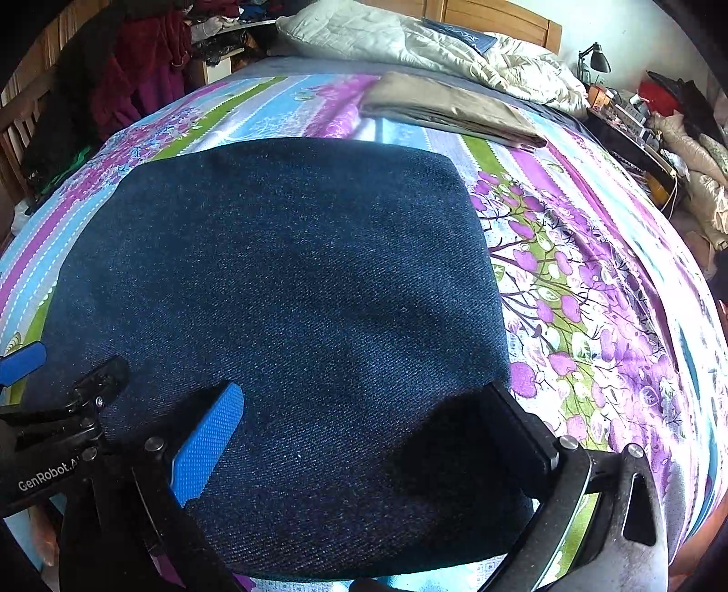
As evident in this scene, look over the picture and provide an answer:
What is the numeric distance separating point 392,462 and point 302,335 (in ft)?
0.214

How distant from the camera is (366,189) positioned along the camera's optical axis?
0.167 meters

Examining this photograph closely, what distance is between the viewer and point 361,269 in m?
0.136

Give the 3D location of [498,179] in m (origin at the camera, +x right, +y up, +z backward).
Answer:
(0.168, 0.149, -0.288)

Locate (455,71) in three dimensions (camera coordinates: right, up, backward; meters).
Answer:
(0.358, 0.872, -0.748)

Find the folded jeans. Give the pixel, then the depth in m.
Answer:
[282,292], 0.130 m

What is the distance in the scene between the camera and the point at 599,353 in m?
0.161

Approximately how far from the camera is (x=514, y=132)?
0.348 metres

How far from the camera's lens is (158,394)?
0.097 meters

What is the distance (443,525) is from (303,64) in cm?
116.1

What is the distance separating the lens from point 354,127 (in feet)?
1.100

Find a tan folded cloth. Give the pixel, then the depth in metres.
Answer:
(451, 114), 0.349 metres

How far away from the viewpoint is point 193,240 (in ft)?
0.473

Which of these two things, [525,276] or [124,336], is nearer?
[124,336]

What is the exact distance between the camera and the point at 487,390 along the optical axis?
10.0 centimetres

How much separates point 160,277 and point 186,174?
10.5 centimetres

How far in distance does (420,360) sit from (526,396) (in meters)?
0.082

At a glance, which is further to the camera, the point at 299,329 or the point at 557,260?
the point at 557,260

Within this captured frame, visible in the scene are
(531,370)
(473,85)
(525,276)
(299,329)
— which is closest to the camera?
(299,329)
